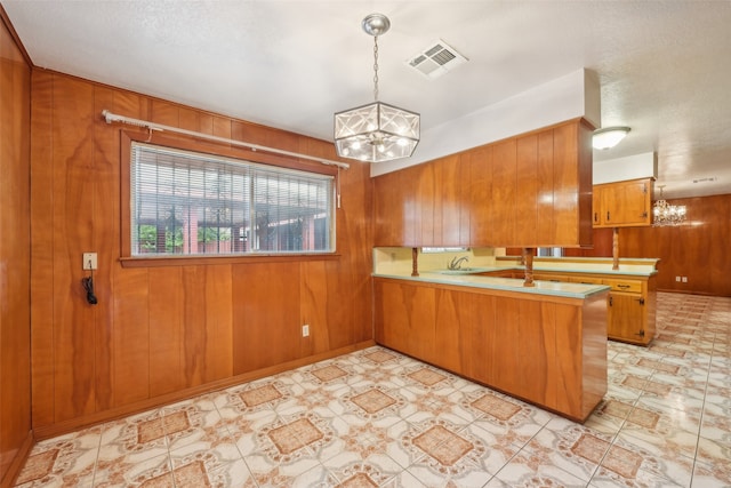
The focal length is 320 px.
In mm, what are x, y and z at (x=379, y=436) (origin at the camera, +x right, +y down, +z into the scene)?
(98, 1320, 2182)

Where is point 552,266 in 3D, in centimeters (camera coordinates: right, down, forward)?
(296, 36, 503)

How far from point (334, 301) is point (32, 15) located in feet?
10.3

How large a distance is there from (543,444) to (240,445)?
1988 millimetres

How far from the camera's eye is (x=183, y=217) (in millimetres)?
2787

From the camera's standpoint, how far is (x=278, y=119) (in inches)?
123

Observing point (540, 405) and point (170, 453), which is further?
point (540, 405)

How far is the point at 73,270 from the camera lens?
2312 mm

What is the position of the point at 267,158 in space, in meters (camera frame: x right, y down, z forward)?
(-0.99, -0.87, 3.22)

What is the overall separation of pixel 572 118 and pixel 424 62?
45.8 inches

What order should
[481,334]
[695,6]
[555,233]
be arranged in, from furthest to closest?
[481,334]
[555,233]
[695,6]

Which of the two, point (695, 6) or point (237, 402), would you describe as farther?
point (237, 402)

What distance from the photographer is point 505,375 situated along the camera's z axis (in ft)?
8.91

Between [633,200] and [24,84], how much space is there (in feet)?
21.2

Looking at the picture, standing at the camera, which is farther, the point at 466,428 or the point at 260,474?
the point at 466,428

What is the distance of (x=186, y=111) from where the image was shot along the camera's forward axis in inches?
110

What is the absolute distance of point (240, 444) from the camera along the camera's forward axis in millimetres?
2119

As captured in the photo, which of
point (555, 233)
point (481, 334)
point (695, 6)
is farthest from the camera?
point (481, 334)

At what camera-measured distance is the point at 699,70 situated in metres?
2.33

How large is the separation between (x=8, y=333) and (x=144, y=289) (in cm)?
83

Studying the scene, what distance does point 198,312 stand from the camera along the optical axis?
2.83m

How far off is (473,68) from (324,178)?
6.58ft

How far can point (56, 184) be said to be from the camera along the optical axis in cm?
226
